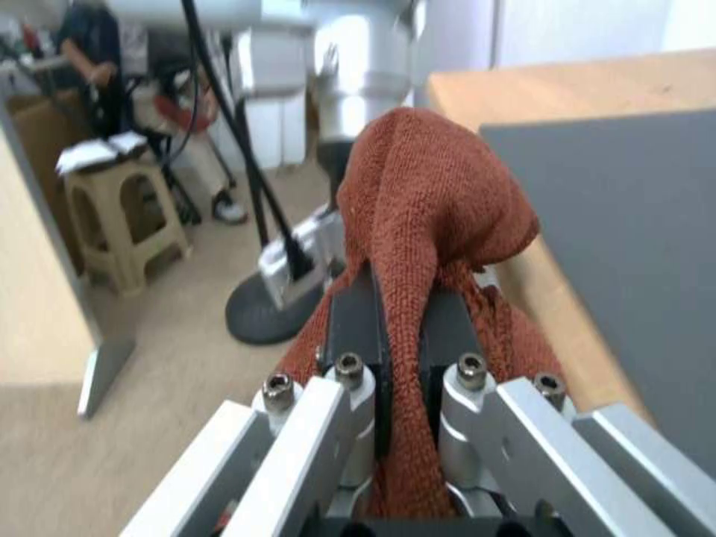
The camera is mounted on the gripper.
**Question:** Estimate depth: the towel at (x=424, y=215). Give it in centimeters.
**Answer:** 10.9 cm

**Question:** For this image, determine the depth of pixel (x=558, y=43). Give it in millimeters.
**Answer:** 970 mm

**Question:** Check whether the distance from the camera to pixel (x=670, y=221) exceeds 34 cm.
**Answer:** Nope

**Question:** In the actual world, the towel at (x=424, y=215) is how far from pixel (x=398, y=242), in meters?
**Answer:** 0.011 m

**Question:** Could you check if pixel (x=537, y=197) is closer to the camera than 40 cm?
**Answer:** Yep

